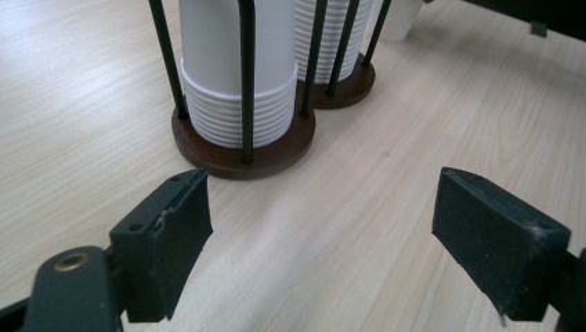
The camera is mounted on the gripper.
- I'd like the distance from the camera to pixel column 42, row 15.
- 30.7 centimeters
- I'd like the distance from the camera to pixel column 483, row 76.
- 32.7 centimeters
- I'd like the distance from the camera to pixel column 43, row 86.
- 24.1 centimeters
- I'd like the distance from the camera to pixel column 126, row 266.
- 6.5 centimeters
- I'd like the distance from the camera to pixel column 397, row 256.
- 18.1 centimeters
- I'd like the distance from the camera to pixel column 315, row 18.
- 17.9 centimeters
- Find the distance between pixel column 304, row 168 and the camera.
- 21.7 centimeters
- Measure how far pixel column 483, row 76 and pixel column 315, row 18 are from each other.
- 24.5 centimeters
